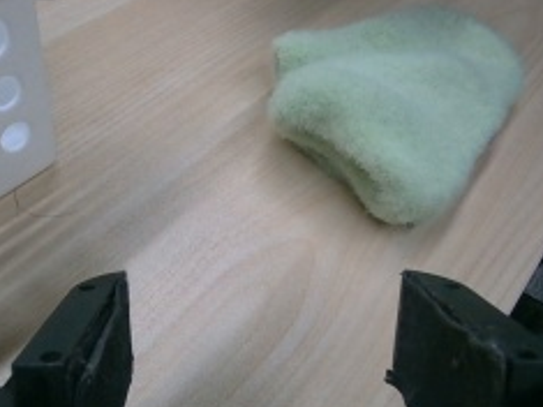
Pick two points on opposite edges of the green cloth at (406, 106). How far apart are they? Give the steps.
Physical size ≈ 8.5 cm
Opposite edges: (282, 34), (481, 150)
Size in the image = √((481 - 282)² + (150 - 34)²) = 230 px
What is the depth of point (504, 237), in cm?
17.3
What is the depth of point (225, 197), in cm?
16.4
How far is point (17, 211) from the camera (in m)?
0.150
